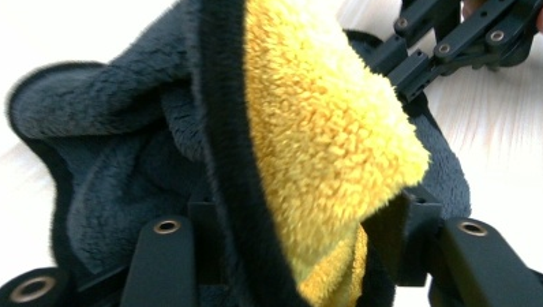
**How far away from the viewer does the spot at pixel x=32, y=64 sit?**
0.169 metres

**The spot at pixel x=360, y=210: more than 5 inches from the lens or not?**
no

